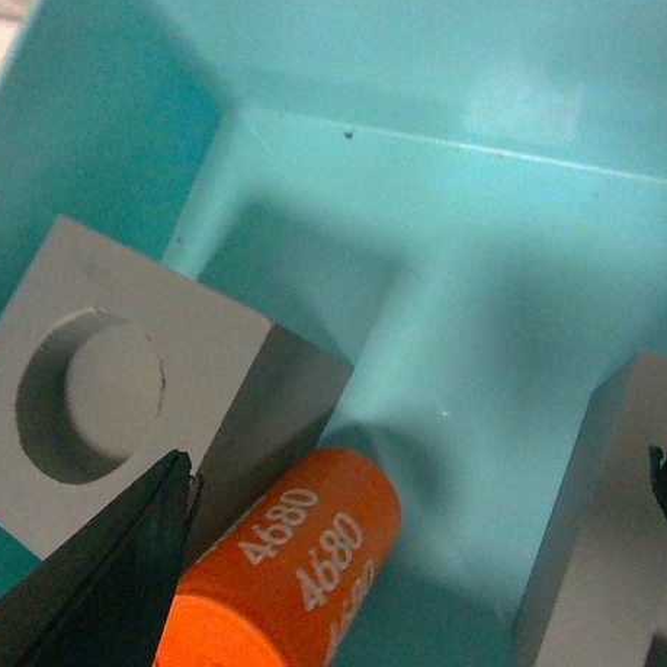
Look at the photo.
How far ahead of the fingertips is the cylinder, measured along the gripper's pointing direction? About 0.6 inches.
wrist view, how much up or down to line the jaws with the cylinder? 2.5 inches down.
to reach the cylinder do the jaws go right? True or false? False.
